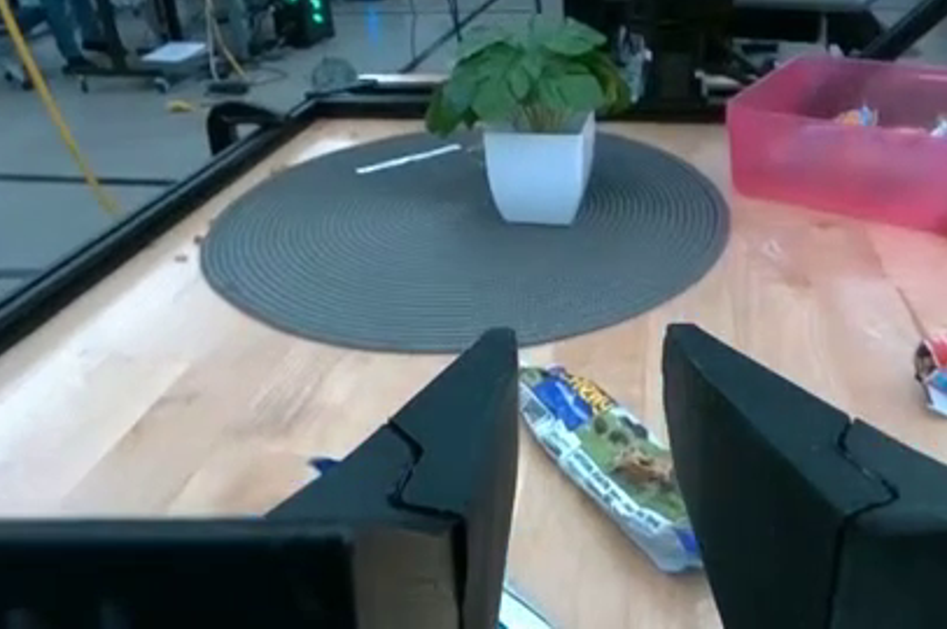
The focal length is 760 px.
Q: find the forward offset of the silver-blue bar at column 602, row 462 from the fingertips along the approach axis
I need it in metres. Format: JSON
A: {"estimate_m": 0.158}
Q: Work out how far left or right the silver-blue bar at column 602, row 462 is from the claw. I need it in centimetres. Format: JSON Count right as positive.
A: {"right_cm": 2.5}
